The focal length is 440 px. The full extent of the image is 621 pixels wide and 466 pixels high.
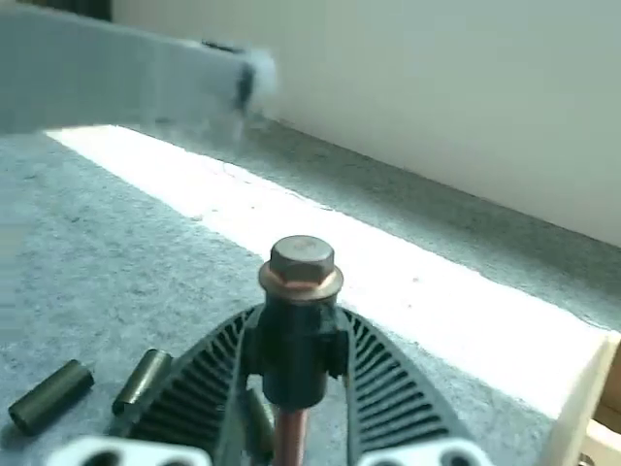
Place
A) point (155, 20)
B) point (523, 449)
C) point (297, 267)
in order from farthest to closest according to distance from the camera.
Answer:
point (155, 20) → point (523, 449) → point (297, 267)

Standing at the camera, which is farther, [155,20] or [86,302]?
[155,20]

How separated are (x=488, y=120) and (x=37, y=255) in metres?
0.41

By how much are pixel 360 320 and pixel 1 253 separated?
30.6 cm

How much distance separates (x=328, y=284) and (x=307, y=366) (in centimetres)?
2.3

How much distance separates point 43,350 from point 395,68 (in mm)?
398

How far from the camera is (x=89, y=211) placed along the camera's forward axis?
362 mm

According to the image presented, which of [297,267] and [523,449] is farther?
[523,449]

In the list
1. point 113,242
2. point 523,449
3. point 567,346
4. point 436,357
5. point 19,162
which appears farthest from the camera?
point 19,162

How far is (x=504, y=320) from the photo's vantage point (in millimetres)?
312

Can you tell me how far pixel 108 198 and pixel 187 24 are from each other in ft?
1.08

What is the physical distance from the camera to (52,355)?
0.25m

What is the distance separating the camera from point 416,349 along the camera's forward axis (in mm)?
281

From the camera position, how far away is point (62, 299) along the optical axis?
11.06 inches

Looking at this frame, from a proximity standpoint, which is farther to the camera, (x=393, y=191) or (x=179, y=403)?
(x=393, y=191)

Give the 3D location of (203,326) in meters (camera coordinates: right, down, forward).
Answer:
(-0.075, 0.059, 0.276)

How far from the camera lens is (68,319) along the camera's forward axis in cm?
26.8

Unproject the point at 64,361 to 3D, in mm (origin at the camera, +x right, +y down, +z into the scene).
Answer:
(-143, 71, 244)

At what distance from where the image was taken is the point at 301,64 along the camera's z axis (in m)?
0.52

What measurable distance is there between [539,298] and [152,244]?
299mm

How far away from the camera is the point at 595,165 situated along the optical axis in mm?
397

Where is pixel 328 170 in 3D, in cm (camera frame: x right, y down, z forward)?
(0.7, -6.9, 47.6)

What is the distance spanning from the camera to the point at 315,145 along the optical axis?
528 millimetres
